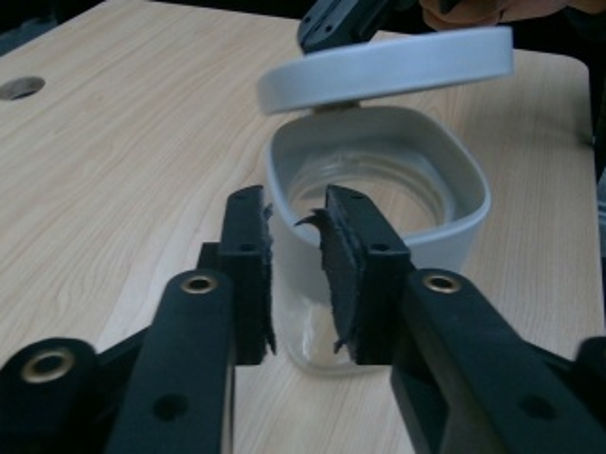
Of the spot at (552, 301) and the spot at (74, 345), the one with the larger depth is the spot at (552, 301).
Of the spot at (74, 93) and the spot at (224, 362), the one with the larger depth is the spot at (74, 93).
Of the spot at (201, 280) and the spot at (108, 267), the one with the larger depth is the spot at (108, 267).
